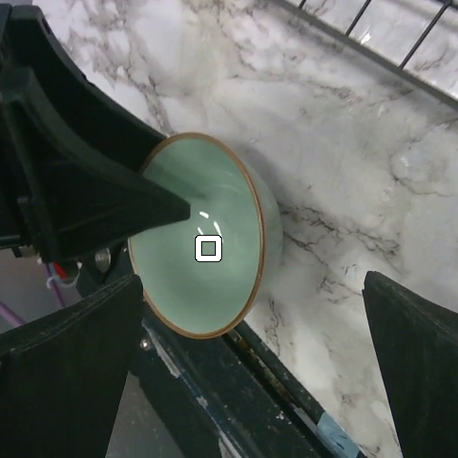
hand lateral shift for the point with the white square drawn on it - 3.6 cm to the left
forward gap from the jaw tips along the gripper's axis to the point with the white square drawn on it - 8.3 cm
